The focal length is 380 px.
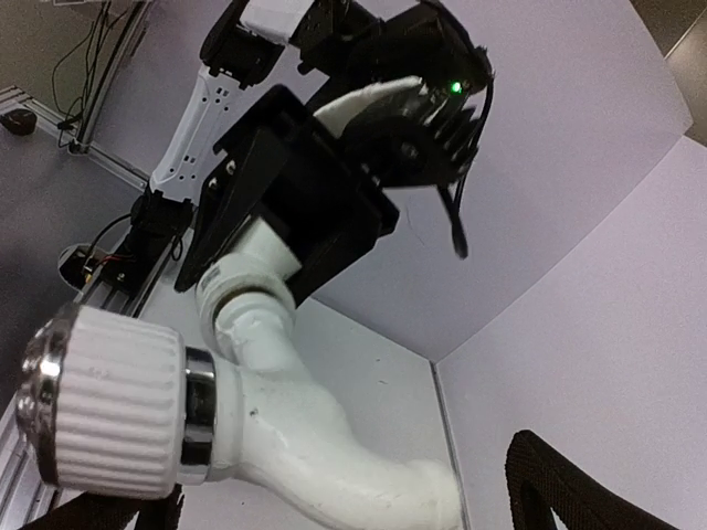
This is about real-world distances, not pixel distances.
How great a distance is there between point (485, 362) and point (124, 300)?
0.828m

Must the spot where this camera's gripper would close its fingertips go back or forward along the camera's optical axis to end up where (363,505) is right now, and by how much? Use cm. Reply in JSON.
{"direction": "back", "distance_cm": 1.9}

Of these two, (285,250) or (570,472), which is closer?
(570,472)

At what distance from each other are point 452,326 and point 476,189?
1.264ft

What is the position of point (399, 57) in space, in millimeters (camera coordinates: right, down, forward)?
(32, -122, 199)

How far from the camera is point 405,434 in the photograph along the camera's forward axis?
2.416 feet

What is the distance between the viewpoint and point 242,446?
3.12 inches

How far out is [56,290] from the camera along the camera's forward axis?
440 mm

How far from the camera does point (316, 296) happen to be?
88.7cm

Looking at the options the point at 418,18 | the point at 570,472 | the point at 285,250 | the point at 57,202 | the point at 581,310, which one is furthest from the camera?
the point at 581,310

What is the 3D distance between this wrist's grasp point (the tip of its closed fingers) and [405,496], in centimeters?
2.0

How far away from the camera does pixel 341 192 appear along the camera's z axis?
0.182 m

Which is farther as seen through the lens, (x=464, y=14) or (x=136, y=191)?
(x=136, y=191)

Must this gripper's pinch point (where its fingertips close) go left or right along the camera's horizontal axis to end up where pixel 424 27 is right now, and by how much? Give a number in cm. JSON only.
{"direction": "right", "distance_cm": 4.4}

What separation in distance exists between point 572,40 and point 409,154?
2.346 ft

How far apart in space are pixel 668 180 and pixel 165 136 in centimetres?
113.4

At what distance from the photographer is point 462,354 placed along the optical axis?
99.2 centimetres

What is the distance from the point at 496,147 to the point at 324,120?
0.633m

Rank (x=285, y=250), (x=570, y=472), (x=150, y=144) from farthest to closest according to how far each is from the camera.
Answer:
(x=150, y=144) > (x=285, y=250) > (x=570, y=472)

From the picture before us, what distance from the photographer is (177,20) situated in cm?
54.5

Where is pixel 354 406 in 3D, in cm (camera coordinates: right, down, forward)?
(1.7, 27.3, 70.5)

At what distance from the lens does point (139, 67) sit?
589 mm

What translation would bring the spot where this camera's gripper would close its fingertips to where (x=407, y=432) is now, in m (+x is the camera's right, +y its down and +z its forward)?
(0.127, 0.298, 0.649)

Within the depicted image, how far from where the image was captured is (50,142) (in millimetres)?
598

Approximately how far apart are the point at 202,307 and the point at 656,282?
2.804 feet

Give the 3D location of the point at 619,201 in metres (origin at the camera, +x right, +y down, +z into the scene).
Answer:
(0.690, -0.163, 0.781)

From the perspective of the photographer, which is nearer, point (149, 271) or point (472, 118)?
point (472, 118)
